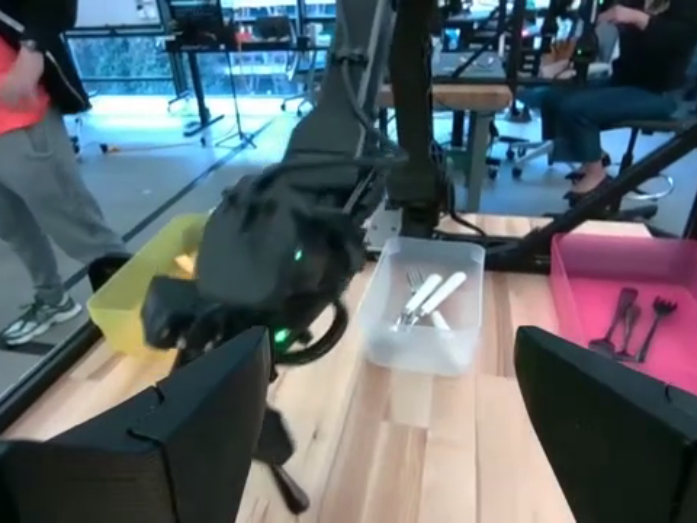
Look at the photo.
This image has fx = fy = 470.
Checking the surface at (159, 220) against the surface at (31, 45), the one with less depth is the surface at (31, 45).
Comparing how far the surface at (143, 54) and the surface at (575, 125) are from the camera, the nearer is the surface at (575, 125).
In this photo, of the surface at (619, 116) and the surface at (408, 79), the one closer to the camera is the surface at (408, 79).
